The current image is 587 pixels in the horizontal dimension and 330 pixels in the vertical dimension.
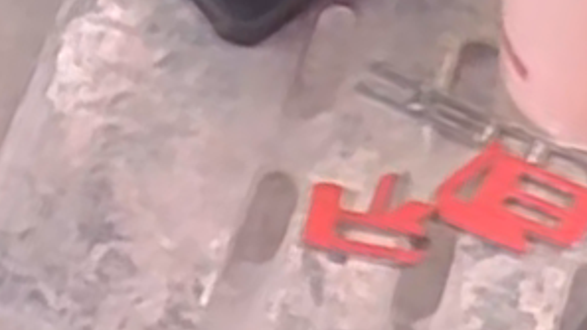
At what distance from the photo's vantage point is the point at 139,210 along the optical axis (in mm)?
409

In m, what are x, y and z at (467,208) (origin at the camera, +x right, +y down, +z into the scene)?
(0.055, 0.014, 0.420)

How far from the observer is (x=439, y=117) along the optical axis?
1.455ft

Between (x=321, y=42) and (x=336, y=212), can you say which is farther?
(x=321, y=42)

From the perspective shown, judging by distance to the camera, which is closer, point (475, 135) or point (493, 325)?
point (493, 325)

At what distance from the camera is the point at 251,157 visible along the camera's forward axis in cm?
42.8

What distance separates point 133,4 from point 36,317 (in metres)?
0.111

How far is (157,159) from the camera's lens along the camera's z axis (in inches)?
16.52

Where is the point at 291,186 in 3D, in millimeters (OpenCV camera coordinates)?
(-1, 7, 425)

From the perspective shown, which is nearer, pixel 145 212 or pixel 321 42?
pixel 145 212

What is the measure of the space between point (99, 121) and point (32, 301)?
62 millimetres

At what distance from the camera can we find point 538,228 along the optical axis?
41.6cm

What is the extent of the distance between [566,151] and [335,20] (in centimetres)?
9.2

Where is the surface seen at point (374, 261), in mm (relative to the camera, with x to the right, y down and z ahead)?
(25, 30, 410)

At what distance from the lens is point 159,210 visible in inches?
16.16

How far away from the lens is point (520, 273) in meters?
0.409

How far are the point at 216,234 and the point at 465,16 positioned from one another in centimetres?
12.4

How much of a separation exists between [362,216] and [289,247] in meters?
0.025

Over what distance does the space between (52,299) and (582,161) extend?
0.569 ft

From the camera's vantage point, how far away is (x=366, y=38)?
18.03 inches

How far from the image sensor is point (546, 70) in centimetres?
41.3
